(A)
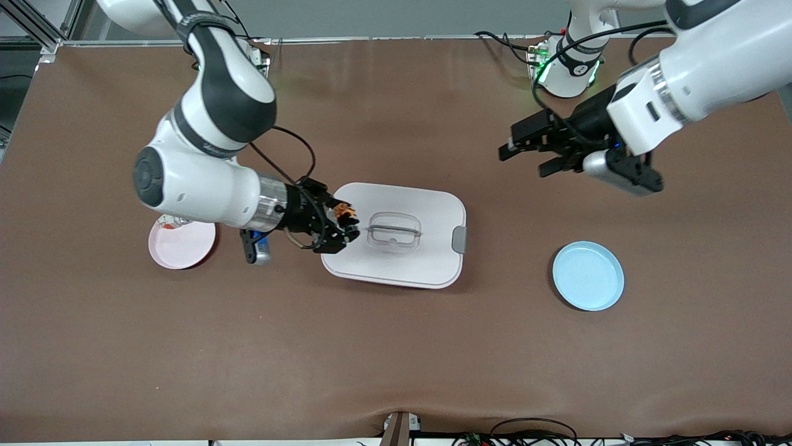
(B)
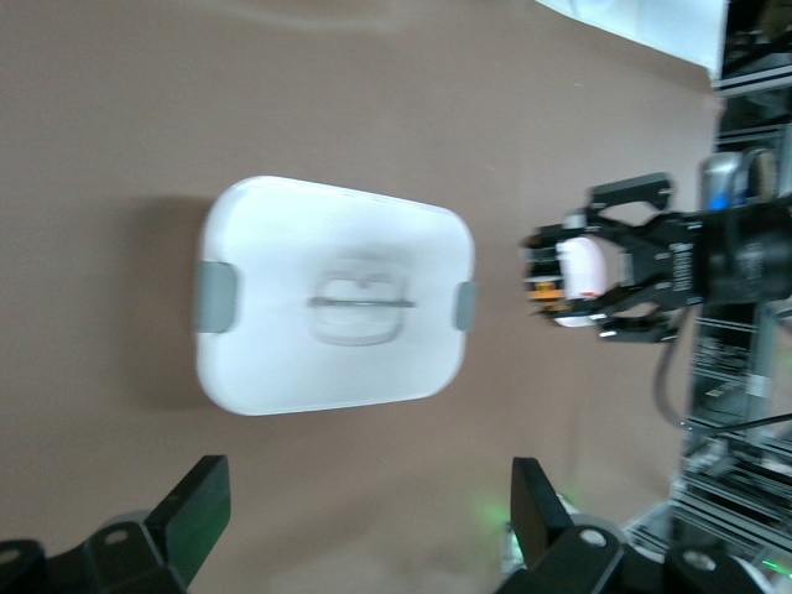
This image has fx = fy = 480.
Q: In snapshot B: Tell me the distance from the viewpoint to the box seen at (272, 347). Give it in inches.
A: 18.9
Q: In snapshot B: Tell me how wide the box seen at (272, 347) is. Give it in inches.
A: 9.4
